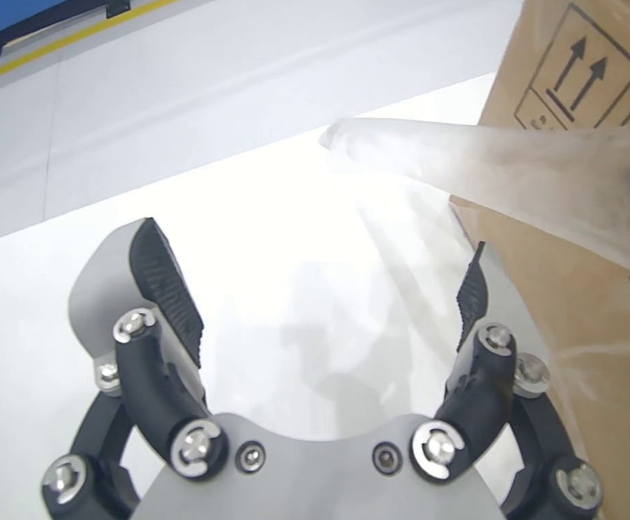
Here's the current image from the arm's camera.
The spot at [49, 35] is how far from the spot at [547, 438] in cm? -> Estimated: 240.4 centimeters.
How far is the spot at [70, 102] located from the spot at [478, 36] in cm? -> Approximately 170.6 centimeters.
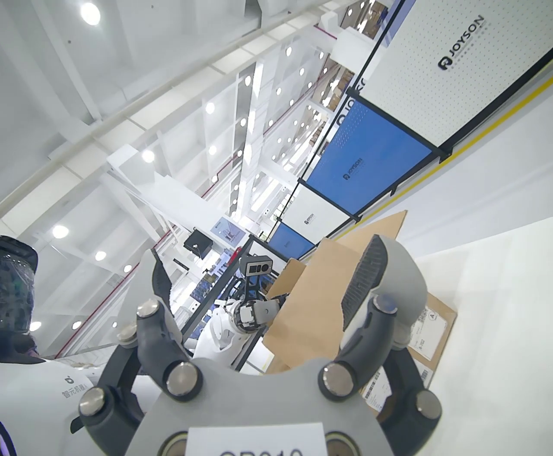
The spot at [243, 306] is how far from the spot at [447, 127] in cm? -> Estimated: 242.4 centimeters.
How far is the spot at [476, 252] located from the spot at [445, 258] in cm? -> Approximately 7.1 centimeters.
